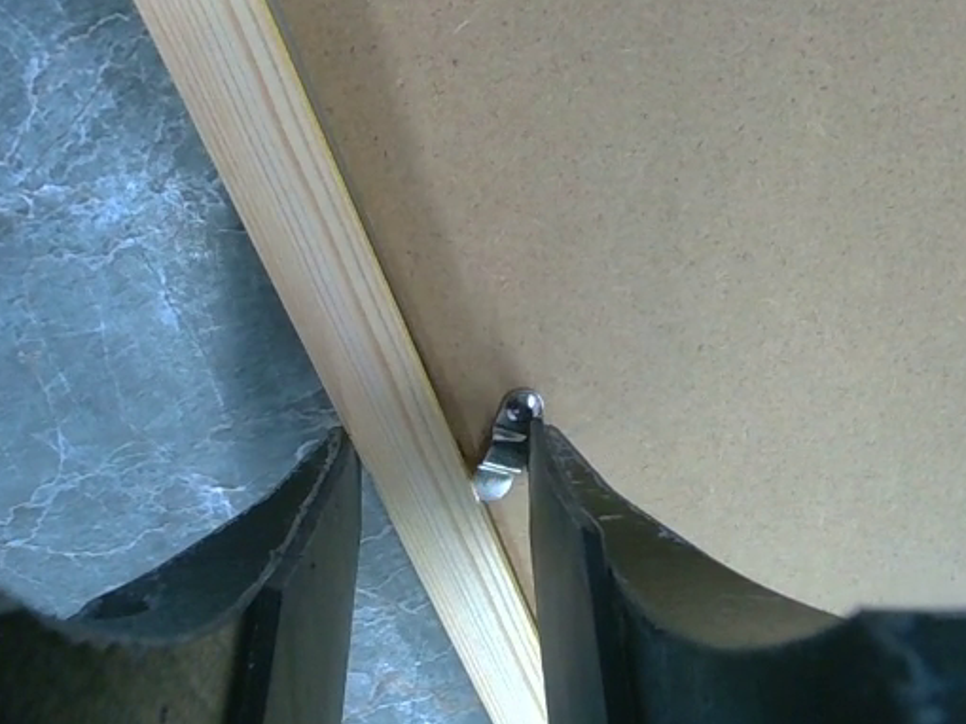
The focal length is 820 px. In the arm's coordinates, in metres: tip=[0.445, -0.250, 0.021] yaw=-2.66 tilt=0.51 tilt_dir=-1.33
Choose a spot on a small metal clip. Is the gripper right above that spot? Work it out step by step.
Small metal clip: at (506, 455)
Spot straight below the gripper: (445, 445)
Gap right in the picture ≈ 0.012 m
Gap up in the picture ≈ -0.004 m
Picture right, in the arm's axes = (cos(yaw), sin(yaw)) = (cos(-2.66), sin(-2.66)) = (-0.886, -0.463)
Picture up, in the arm's axes = (-sin(yaw), cos(yaw)) = (0.463, -0.886)
Move = gap right · picture right + gap up · picture up = 0.012 · (-0.886, -0.463) + (-0.004) · (0.463, -0.886) = (-0.012, -0.002) m
Target = tip + move = (0.445, -0.250) + (-0.012, -0.002) = (0.433, -0.252) m
Distance to move = √((-0.012)² + (-0.002)²) = 0.012 m
Lined up (within 0.02 m)? 0.012 < 0.02, so yes
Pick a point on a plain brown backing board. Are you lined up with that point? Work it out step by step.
Plain brown backing board: at (792, 146)
Spot straight below the gripper: (445, 445)
Gap right in the picture ≈ 0.059 m
Gap up in the picture ≈ 0.053 m
Picture right, in the arm's axes = (cos(yaw), sin(yaw)) = (cos(-2.66), sin(-2.66)) = (-0.886, -0.463)
Picture up, in the arm's axes = (-sin(yaw), cos(yaw)) = (0.463, -0.886)
Move = gap right · picture right + gap up · picture up = 0.059 · (-0.886, -0.463) + 0.053 · (0.463, -0.886) = (-0.028, -0.074) m
Target = tip + move = (0.445, -0.250) + (-0.028, -0.074) = (0.417, -0.324) m
Distance to move = √((-0.028)² + (-0.074)²) = 0.079 m
Lined up (within 0.02 m)? 0.079 ≥ 0.02, so no
